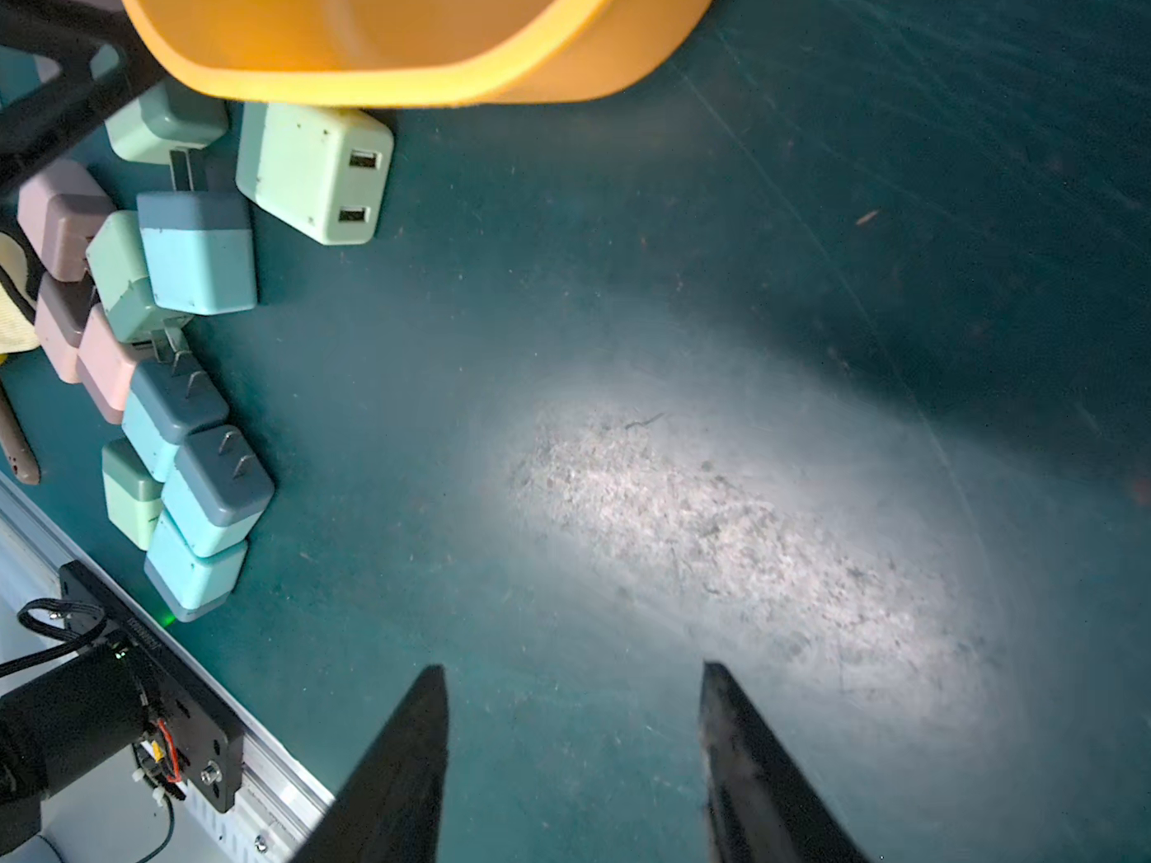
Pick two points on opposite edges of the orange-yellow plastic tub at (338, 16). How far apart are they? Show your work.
Physical size ≈ 14.3 cm
Edges: (130, 15), (700, 15)
Apparent size = 700 - 130 = 570 px
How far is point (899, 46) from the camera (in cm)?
12.3
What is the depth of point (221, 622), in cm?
32.0
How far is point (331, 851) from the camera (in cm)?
6.5
